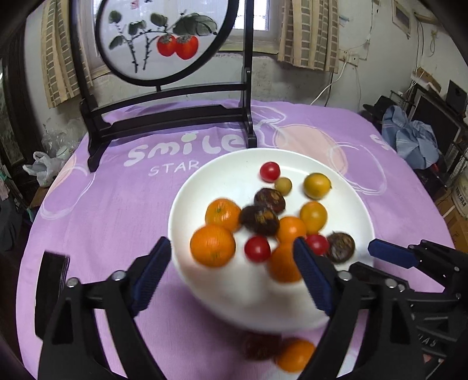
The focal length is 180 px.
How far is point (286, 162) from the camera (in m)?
0.279
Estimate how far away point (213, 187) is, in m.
0.250
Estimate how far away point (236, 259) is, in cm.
18.9
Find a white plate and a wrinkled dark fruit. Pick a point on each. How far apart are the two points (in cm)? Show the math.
White plate: at (239, 292), depth: about 16.4 cm
Wrinkled dark fruit: at (259, 219), depth: about 16.5 cm
Offset across the image: about 7.9 cm
Depth offset = 16.5 - 16.4 = 0.1 cm
Distance = sqrt(offset across the image^2 + depth offset^2) = sqrt(7.9^2 + 0.1^2) = 7.9 cm
